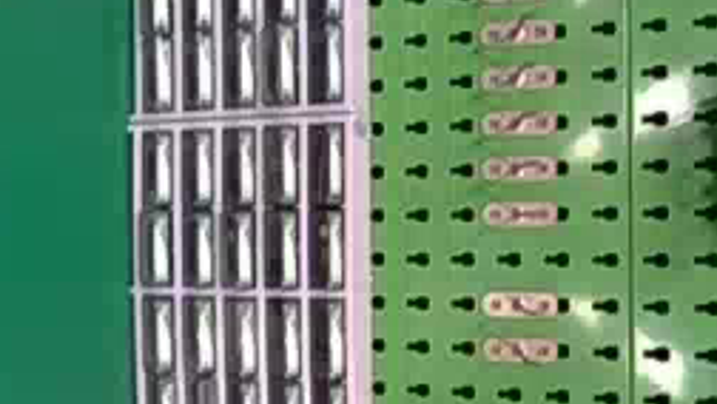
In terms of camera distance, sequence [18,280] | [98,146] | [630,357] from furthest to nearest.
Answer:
[630,357]
[98,146]
[18,280]

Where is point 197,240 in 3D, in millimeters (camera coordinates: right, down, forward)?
(-155, 37, 578)

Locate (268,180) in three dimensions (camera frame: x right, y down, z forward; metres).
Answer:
(-0.085, -0.020, 0.571)

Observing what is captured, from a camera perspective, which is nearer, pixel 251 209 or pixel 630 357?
pixel 251 209

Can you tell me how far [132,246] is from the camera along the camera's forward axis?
23.11 inches

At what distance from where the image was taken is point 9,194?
430mm

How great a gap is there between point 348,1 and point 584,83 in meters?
0.28

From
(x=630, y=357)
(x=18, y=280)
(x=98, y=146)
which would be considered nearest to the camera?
(x=18, y=280)

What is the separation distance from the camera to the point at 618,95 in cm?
68.5

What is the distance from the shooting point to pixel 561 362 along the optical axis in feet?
2.24

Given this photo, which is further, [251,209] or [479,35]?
[479,35]

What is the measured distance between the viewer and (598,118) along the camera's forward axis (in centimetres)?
69.1

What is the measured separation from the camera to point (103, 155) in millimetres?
549

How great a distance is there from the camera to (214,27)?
582mm

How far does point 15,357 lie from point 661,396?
627 millimetres

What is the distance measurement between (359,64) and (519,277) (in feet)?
0.95

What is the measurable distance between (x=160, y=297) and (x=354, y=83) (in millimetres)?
280

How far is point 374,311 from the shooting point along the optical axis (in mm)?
712

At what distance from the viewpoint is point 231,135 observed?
0.58m

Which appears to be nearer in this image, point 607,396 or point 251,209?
point 251,209

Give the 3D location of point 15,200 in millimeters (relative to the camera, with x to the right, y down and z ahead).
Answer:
(-255, -1, 434)

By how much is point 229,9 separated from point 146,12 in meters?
0.08

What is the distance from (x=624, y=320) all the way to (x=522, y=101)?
259 millimetres
